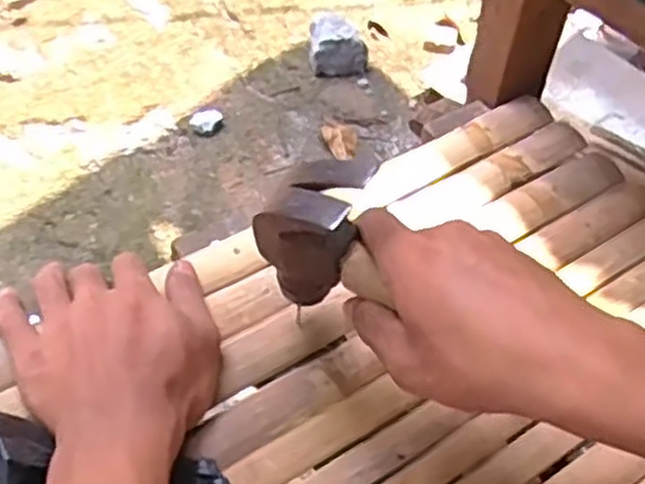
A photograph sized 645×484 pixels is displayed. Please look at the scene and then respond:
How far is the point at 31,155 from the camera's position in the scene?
1199 mm

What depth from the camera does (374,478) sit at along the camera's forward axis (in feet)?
1.352

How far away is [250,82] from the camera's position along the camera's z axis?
133.2 centimetres

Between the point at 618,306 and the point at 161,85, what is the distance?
0.990 m

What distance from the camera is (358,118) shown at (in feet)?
4.252

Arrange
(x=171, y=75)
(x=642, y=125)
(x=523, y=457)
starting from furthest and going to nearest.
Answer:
(x=171, y=75), (x=642, y=125), (x=523, y=457)

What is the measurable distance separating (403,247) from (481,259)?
3.3 cm

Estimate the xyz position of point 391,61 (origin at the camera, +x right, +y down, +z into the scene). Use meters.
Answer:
(0.121, -0.316, 1.384)

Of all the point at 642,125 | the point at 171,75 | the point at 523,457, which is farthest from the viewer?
the point at 171,75

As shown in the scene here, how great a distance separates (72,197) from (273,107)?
35.4 centimetres

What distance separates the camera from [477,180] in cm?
54.8

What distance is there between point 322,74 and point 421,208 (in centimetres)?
85.1

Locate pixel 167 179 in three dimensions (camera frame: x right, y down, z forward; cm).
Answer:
(-22.8, -9.2, 116.9)

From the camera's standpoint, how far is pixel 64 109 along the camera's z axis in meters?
1.269

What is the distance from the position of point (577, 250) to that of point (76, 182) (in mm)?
836

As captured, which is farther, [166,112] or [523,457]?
[166,112]

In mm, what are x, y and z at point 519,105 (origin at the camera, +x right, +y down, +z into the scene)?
(147, -102, 590)

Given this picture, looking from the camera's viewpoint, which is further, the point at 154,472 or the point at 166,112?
the point at 166,112

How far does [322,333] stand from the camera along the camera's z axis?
1.516 feet

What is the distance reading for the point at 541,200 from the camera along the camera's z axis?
21.22 inches

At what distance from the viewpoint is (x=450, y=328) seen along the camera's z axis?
32.0 centimetres

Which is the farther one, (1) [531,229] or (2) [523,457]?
(1) [531,229]

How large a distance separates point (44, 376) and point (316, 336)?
0.149 m
